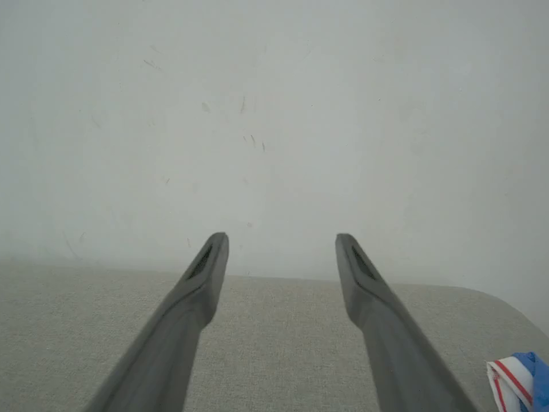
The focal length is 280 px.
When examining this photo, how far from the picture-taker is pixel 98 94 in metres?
0.465

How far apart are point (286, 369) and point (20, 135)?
0.599 meters

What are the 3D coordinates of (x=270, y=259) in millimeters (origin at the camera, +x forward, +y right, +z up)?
(568, -9, -108)

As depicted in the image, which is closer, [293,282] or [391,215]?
[293,282]

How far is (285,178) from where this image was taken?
0.497 meters

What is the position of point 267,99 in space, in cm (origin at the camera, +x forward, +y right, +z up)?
(44.5, -1.2, 16.9)

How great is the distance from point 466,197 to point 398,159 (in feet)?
0.473

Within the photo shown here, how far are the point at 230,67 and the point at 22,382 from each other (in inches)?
17.51

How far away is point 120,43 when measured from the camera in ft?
1.412

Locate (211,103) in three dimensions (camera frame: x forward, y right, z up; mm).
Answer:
(455, -102, 164)

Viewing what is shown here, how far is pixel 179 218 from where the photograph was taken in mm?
549

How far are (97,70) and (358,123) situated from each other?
427 mm

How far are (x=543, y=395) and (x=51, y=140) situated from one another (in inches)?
29.40

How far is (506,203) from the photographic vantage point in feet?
1.573

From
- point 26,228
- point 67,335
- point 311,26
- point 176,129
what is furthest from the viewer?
point 26,228

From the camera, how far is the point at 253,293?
39.0 cm

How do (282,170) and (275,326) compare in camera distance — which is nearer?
(275,326)

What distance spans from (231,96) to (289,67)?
0.330 feet

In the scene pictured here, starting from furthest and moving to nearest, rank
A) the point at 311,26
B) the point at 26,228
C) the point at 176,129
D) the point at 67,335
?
the point at 26,228 > the point at 176,129 > the point at 311,26 > the point at 67,335

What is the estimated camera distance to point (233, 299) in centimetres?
37.6

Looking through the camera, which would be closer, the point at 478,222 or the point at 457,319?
the point at 457,319

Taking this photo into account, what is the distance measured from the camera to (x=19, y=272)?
427mm

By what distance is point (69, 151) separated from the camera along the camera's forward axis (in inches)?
20.08
